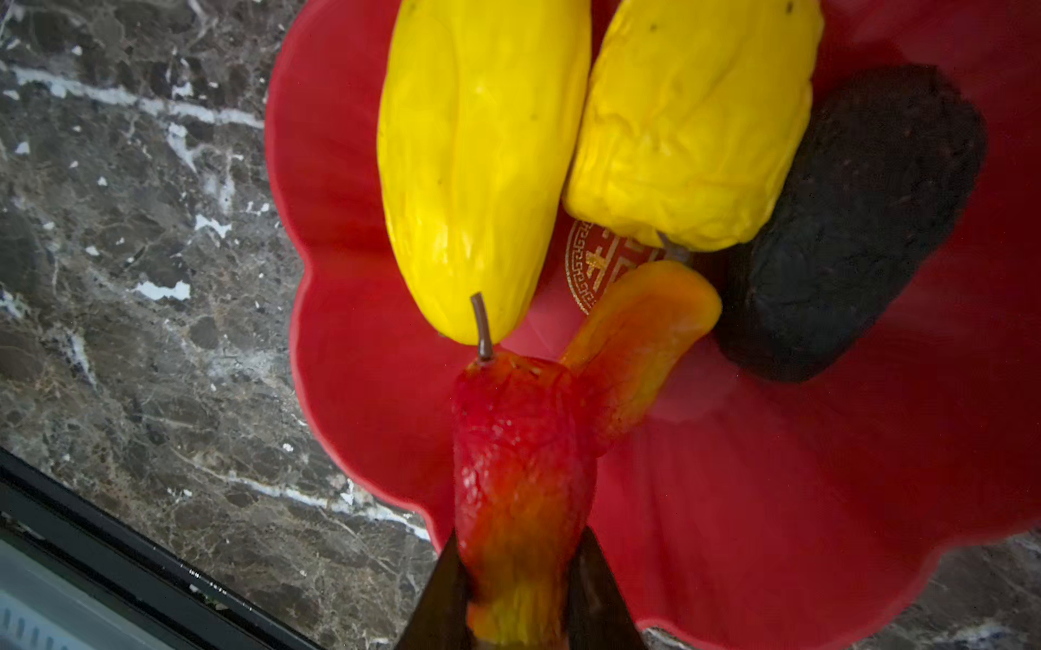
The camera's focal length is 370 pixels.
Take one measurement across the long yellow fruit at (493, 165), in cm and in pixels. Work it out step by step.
Actual size ≈ 5.4 cm
Endpoints: (377, 145), (564, 178)
Apparent size = √((564 - 377)² + (178 - 145)²) = 190 px
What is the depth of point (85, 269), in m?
0.189
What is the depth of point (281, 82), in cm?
11.1
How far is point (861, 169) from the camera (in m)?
0.096
